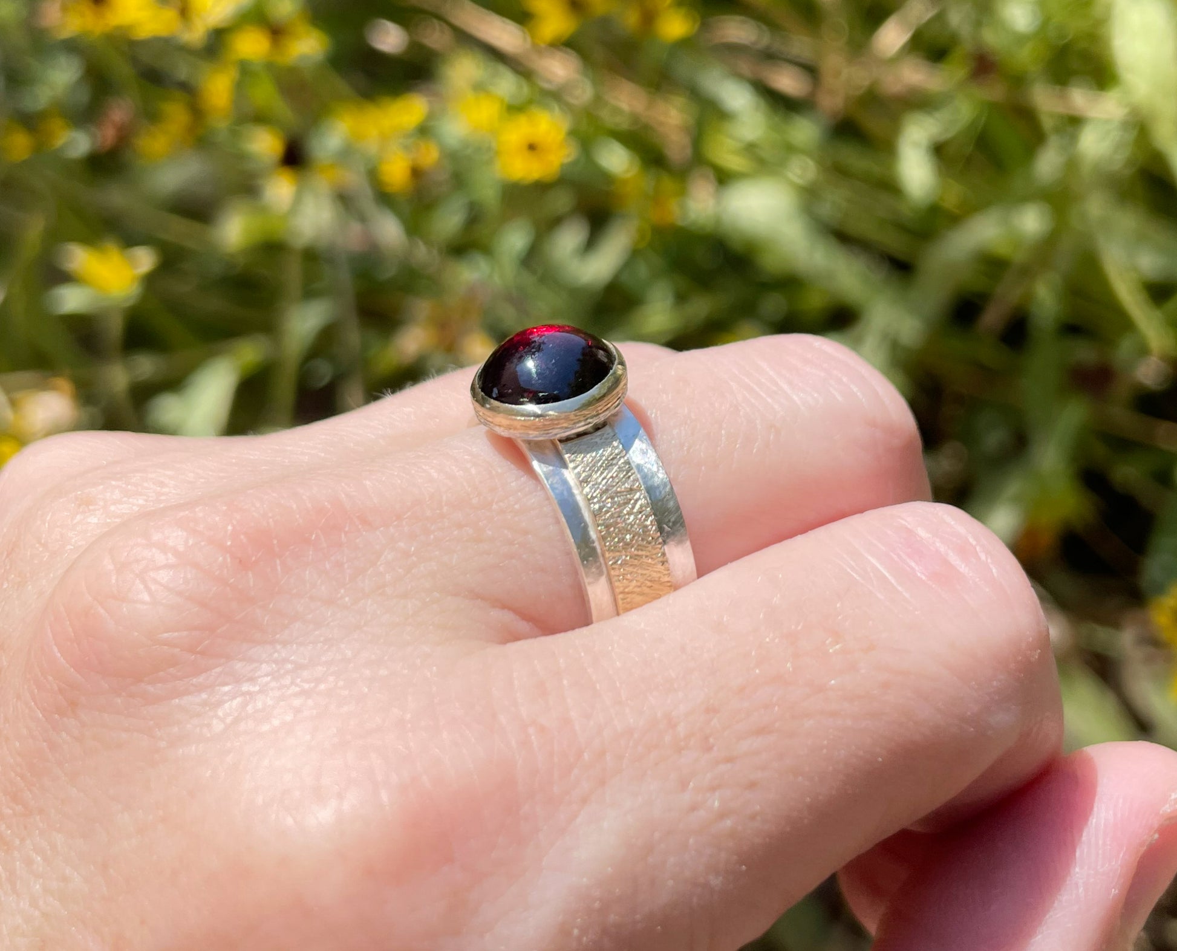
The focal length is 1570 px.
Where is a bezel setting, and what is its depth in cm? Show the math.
Position in the image: (554, 412)
Opposite edges: (479, 421), (625, 393)
Size in pixels = √((625 − 479)² + (421 − 393)²) = 149 px
Actual size ≈ 1.0 cm
Distance = focal length × actual size / size in pixels = 1570 × 1.0 / 149 = 10.5 cm
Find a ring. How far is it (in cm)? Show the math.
Position in the image: (590, 460)
Opposite edges: (522, 331), (658, 597)
Size in pixels = √((658 − 522)² + (597 − 331)²) = 299 px
Actual size ≈ 2.1 cm
Distance = focal length × actual size / size in pixels = 1570 × 2.1 / 299 = 11.0 cm
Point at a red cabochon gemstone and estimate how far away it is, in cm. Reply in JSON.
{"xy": [545, 365], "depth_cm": 11.2}
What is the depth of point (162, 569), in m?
0.106
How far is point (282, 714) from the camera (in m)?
0.099
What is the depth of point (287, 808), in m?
0.096
